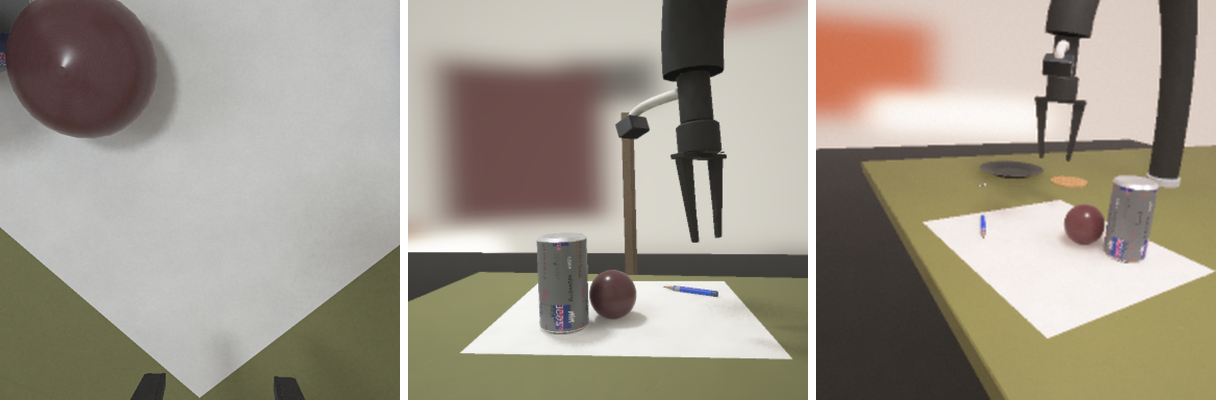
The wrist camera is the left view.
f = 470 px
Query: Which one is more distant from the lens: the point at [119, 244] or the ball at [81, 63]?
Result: the point at [119, 244]
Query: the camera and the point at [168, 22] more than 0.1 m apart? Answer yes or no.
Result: yes
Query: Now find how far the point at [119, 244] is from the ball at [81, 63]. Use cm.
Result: 12.8 cm
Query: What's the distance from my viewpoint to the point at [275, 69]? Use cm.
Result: 25.2 cm
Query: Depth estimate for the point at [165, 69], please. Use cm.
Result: 25.5 cm
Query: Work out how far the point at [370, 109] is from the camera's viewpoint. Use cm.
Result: 25.6 cm
